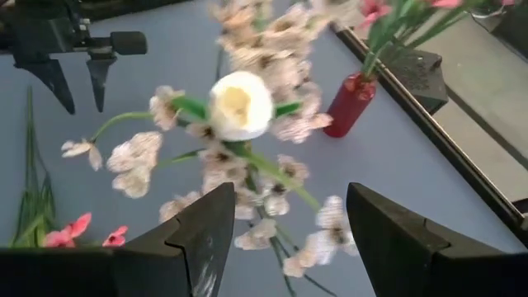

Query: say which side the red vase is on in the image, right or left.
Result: Right
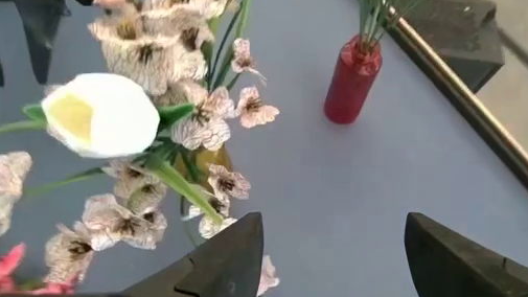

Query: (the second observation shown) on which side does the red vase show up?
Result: Right
